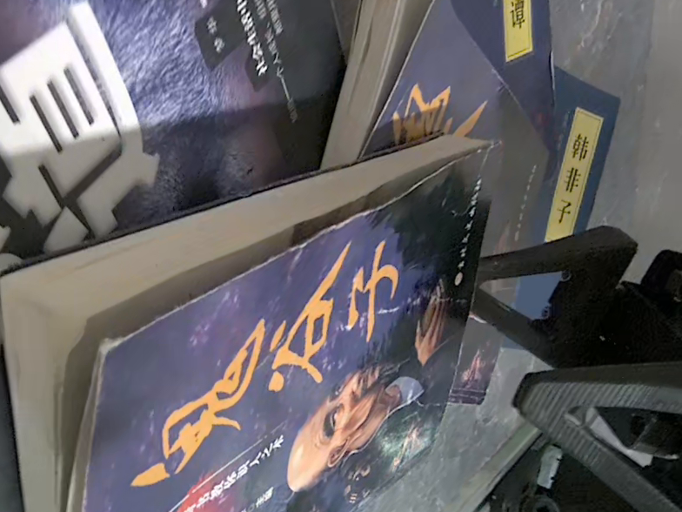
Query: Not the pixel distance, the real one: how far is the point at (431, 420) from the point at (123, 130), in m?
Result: About 0.211 m apart.
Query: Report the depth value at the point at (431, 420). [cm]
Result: It's about 30.1 cm away.
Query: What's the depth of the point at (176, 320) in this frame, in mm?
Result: Looks like 113 mm.
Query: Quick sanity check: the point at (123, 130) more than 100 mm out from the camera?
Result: Yes.
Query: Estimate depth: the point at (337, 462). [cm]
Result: It's roughly 23.4 cm from the lens.
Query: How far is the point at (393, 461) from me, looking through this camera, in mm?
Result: Somewhere near 282 mm.
